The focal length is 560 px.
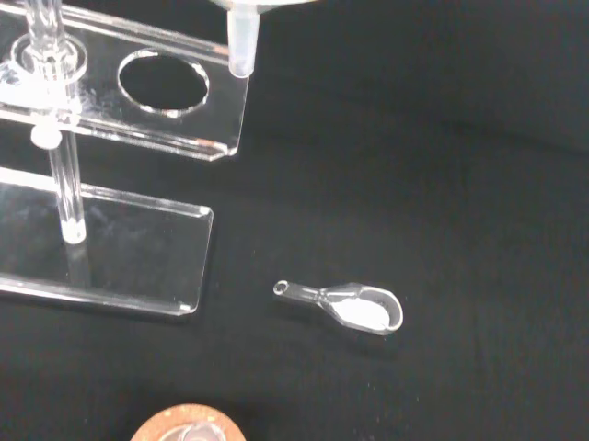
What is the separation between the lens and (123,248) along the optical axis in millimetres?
438

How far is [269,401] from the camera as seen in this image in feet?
1.332

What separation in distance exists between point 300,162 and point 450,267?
0.169m

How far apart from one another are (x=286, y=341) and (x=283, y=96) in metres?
0.262

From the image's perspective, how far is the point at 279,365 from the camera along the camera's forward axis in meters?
0.422

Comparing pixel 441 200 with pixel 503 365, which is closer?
pixel 503 365

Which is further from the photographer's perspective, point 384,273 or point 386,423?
point 384,273

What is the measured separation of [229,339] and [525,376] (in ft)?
0.816

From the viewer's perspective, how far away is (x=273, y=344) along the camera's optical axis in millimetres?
430

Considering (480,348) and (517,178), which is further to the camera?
(517,178)

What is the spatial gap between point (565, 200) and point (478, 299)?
18.1 cm

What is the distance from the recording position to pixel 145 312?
0.417 metres

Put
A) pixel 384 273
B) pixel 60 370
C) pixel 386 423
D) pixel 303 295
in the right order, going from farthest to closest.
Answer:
1. pixel 384 273
2. pixel 303 295
3. pixel 386 423
4. pixel 60 370

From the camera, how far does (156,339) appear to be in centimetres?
40.9

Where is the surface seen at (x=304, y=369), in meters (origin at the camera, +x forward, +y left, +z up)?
(0.425, -0.005, -0.113)

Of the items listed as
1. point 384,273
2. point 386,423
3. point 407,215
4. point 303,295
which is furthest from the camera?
point 407,215

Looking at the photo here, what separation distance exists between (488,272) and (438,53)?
0.248m

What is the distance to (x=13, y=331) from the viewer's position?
387 mm

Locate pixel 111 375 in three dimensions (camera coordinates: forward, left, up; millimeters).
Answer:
(388, 127, -106)

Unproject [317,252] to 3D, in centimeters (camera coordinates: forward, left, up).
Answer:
(48.4, -1.7, -2.7)

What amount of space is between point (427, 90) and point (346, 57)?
10.1 cm

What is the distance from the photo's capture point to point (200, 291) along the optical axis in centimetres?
43.6

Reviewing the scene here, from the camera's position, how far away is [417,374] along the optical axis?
17.62 inches
